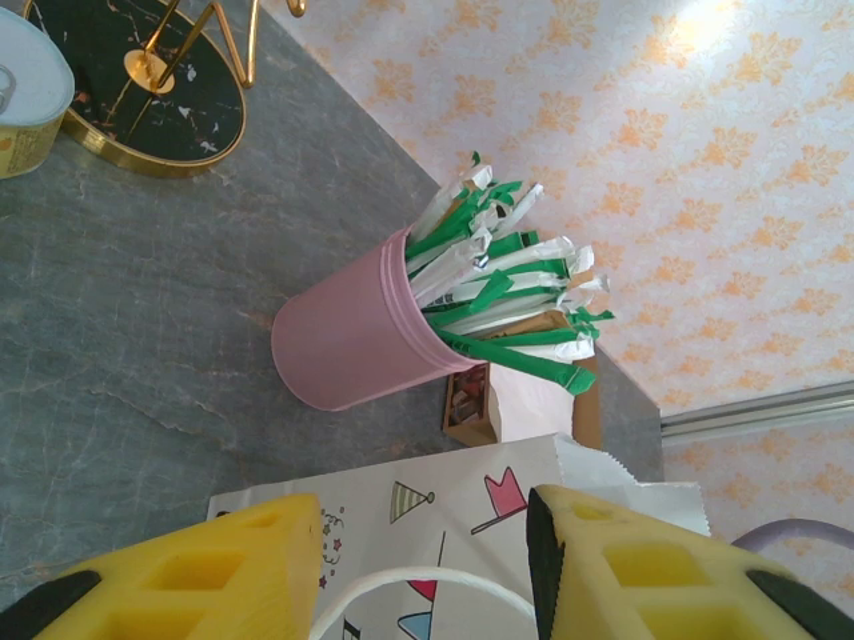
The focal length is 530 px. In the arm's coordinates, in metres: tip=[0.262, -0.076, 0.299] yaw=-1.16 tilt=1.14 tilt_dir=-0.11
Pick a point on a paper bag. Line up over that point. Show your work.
Paper bag: pixel (446, 510)
Spot straight below the gripper: (29, 557)
Gap right in the image ≈ 0.080 m
Gap up in the image ≈ 0.012 m
Image right, in the arm's axes = (cos(yaw), sin(yaw)) = (cos(-1.16), sin(-1.16)) = (0.399, -0.917)
Image up, in the arm's axes = (-sin(yaw), cos(yaw)) = (0.917, 0.399)
Move = gap right × image right + gap up × image up = 0.080 × (0.399, -0.917) + 0.012 × (0.917, 0.399) = (0.043, -0.069) m
Target = tip + move = (0.262, -0.076) + (0.043, -0.069) = (0.305, -0.145) m
Distance to move = √(0.043² + (-0.069)²) = 0.081 m
Lined up before the move (within 0.02 m)? 0.081 ≥ 0.02, so no
